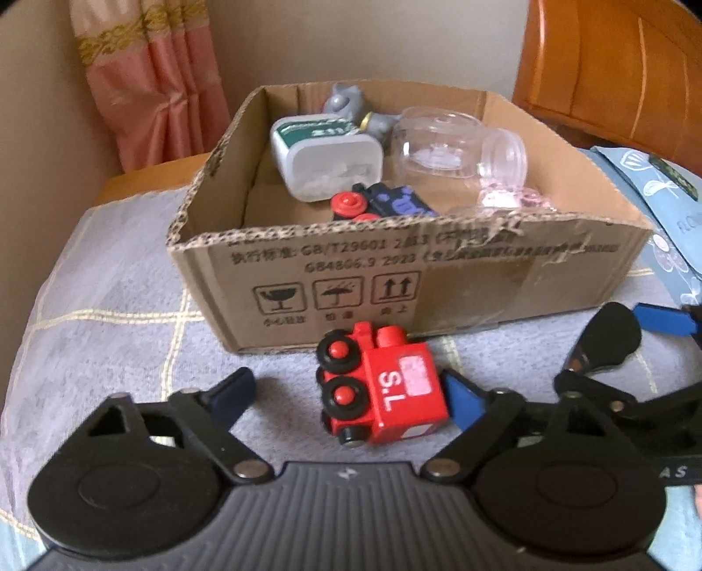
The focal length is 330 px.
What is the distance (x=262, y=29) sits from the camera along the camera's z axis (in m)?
0.565

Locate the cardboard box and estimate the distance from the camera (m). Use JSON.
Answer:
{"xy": [439, 272], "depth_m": 0.131}

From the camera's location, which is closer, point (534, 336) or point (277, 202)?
point (534, 336)

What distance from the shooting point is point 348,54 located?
636 mm

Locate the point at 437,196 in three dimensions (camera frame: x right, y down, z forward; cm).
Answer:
(6.7, -7.4, 23.3)

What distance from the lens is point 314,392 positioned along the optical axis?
0.152 m

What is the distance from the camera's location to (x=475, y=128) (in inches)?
9.46

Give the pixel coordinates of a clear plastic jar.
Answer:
[439,143]

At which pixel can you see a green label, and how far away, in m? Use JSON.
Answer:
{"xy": [307, 131], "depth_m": 0.195}

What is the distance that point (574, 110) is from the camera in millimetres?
533

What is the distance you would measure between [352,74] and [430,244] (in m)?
0.770

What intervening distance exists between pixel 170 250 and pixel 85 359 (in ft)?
0.406

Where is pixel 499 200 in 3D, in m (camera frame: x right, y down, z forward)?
(0.098, -0.062, 0.190)

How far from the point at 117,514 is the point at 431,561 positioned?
0.053 m

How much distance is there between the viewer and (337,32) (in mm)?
589

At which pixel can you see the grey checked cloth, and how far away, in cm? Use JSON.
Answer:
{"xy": [110, 308], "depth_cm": 17.6}

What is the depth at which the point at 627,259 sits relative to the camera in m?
0.140

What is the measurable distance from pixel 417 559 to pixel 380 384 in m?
0.091

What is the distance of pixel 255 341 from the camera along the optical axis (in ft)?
0.502

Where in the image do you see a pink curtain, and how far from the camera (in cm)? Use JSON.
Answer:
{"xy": [154, 79], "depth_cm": 38.0}

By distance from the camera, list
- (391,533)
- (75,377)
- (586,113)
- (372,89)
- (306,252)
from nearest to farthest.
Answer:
(391,533)
(306,252)
(75,377)
(372,89)
(586,113)

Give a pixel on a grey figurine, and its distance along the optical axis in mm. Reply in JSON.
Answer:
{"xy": [347, 103], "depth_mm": 248}

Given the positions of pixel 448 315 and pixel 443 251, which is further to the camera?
pixel 448 315
